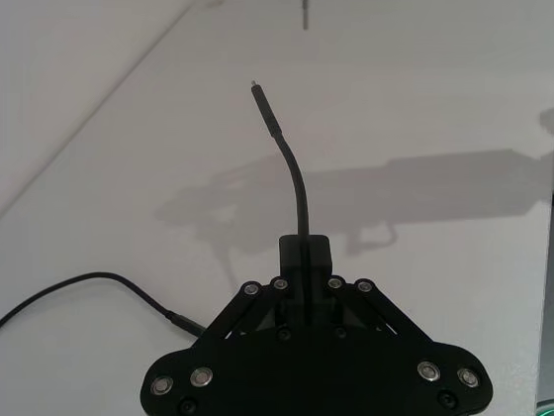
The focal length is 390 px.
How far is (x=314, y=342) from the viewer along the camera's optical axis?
0.109 m

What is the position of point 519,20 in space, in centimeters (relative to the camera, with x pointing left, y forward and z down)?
(-28.1, 43.5, -21.7)

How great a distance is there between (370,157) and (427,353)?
0.264 m

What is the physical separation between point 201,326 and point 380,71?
0.327 metres

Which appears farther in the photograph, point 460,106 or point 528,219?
point 460,106

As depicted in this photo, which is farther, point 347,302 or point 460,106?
point 460,106

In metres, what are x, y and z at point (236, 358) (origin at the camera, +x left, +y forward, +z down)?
(0.011, 0.106, 0.040)

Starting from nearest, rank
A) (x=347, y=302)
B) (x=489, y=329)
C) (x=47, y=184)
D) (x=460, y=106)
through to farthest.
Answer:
(x=347, y=302) < (x=489, y=329) < (x=460, y=106) < (x=47, y=184)

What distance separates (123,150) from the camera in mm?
437

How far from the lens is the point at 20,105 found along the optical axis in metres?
0.444

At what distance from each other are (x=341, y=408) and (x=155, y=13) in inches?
26.52

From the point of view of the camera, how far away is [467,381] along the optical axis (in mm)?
96

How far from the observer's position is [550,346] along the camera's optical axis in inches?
39.77

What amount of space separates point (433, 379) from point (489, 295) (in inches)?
7.50

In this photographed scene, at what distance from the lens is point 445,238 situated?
0.942 ft

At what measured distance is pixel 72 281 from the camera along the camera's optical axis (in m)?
0.335

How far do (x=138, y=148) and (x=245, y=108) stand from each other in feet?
0.415

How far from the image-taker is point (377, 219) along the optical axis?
30.9cm

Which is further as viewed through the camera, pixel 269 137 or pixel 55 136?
pixel 55 136

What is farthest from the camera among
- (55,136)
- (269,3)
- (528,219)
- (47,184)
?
(269,3)

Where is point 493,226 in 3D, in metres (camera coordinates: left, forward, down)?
(-0.162, 0.285, 0.014)

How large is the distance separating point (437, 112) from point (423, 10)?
0.695ft

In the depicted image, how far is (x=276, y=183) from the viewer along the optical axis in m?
0.355
